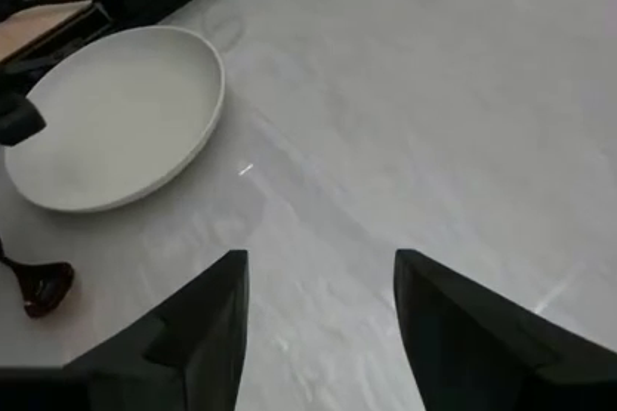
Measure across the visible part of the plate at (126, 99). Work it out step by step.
Real size: about 19.1 cm
Opposite edges: (14, 184), (218, 56)
Size in the image = sqrt((218 - 14)^2 + (184 - 56)^2) = 241 px
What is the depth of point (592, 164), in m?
0.296
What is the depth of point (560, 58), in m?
0.347
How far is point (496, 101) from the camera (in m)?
0.340
